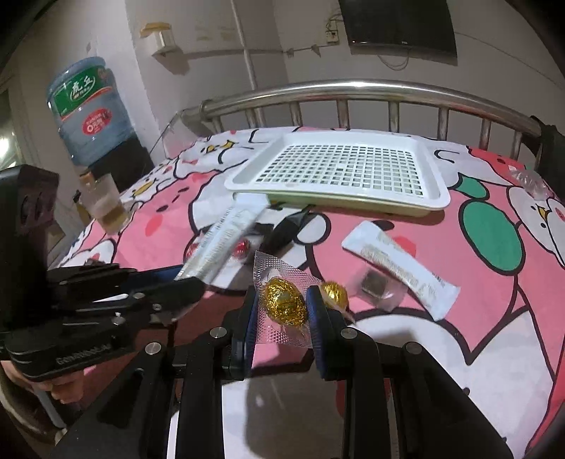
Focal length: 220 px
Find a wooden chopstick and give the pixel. not found
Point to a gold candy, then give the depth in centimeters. (284, 300), 11 centimeters
